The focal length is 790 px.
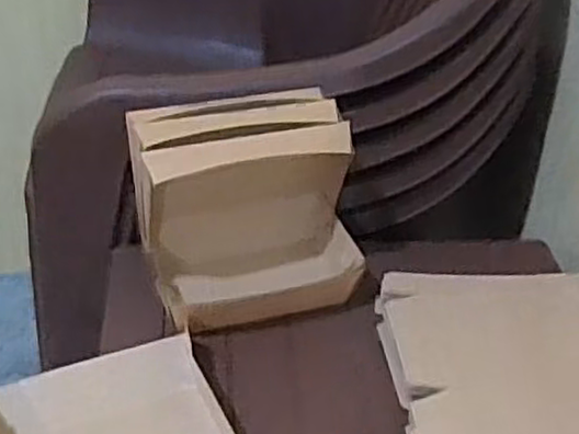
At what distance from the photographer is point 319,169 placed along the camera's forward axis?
2.596 ft

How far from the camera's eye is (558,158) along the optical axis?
2.978 feet

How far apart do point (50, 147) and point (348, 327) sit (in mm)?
350

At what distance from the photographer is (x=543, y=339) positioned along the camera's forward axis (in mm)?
685

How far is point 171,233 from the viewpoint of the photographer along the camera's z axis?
0.759 meters

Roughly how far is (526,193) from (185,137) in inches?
19.09

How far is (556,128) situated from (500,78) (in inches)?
5.36

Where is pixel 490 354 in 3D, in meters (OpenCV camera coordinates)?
(0.169, 0.116, 0.664)

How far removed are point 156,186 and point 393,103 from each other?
265 millimetres

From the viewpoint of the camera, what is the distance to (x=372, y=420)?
62.5 centimetres

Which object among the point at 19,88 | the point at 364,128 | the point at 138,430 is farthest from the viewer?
the point at 19,88

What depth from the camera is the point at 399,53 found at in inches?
29.72

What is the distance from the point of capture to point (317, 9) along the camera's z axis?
1.186 m

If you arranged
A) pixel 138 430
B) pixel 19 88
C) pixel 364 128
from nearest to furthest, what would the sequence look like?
pixel 138 430, pixel 364 128, pixel 19 88

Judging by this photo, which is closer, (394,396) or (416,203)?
(394,396)

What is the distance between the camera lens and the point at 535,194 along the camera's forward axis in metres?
0.960

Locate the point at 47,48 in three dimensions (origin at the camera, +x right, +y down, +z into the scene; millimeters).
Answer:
(-429, -297, 1398)

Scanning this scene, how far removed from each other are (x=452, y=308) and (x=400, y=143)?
197mm

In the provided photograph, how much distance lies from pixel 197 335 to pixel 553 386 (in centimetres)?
30.1

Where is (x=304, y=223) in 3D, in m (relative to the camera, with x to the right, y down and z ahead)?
(0.014, 0.007, 0.800)

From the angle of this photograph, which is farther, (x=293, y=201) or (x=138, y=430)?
(x=293, y=201)

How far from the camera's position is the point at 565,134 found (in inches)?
35.42
